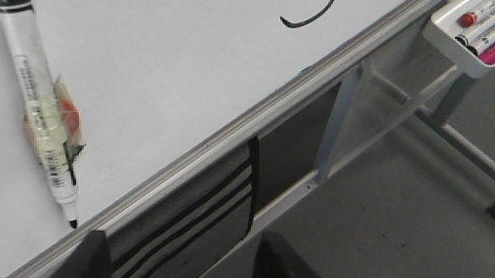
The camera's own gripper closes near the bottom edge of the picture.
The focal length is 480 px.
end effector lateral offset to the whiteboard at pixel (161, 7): Left 10 millimeters
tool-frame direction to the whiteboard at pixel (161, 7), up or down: Up
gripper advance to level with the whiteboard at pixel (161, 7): 188 millimeters
